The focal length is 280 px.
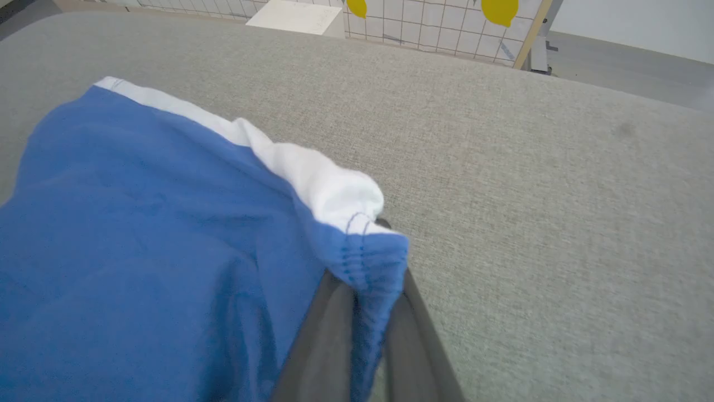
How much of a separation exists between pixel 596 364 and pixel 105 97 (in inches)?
14.12

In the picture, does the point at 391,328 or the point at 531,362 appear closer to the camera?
the point at 391,328

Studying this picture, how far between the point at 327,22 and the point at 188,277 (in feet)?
2.393

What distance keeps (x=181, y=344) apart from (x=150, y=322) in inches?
0.74

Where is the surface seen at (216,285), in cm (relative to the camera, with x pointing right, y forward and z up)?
(-6.6, 13.0, -4.1)

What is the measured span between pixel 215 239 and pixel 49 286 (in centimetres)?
8.5

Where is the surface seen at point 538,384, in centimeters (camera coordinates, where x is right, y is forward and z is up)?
(7.8, 11.6, -8.0)

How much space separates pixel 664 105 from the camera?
214 mm

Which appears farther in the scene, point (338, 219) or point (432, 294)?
point (432, 294)

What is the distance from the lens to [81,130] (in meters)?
0.180

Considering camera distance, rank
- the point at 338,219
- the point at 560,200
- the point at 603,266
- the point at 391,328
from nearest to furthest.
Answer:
1. the point at 391,328
2. the point at 338,219
3. the point at 603,266
4. the point at 560,200

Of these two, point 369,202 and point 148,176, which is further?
point 148,176

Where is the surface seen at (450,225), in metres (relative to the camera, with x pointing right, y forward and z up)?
(0.052, 0.155, -0.014)

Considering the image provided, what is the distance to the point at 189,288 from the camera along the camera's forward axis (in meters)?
0.129

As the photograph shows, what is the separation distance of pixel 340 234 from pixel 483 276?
95 mm

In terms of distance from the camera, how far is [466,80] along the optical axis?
23.2cm

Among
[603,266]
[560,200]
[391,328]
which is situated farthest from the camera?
[560,200]

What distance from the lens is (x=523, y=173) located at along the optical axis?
6.76 inches

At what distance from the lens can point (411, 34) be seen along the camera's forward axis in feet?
2.291

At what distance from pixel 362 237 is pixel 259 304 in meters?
0.079

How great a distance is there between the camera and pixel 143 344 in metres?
0.118

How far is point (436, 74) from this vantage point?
0.773 ft

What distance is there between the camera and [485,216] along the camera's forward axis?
0.514 ft
